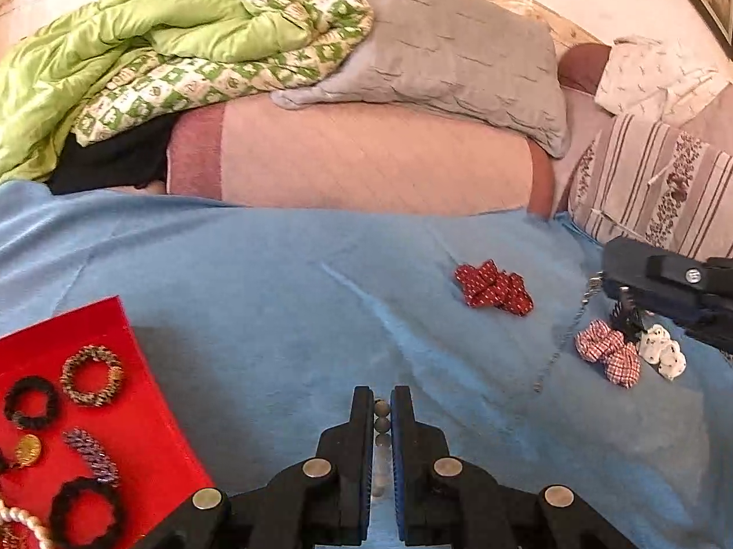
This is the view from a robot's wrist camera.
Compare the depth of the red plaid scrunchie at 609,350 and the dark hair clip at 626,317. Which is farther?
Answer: dark hair clip
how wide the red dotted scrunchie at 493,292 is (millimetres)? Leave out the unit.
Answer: 91
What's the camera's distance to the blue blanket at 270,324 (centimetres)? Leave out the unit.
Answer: 32
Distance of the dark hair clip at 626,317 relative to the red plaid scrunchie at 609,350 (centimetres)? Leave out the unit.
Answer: 13
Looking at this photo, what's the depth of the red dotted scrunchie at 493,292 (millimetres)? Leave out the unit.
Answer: 390
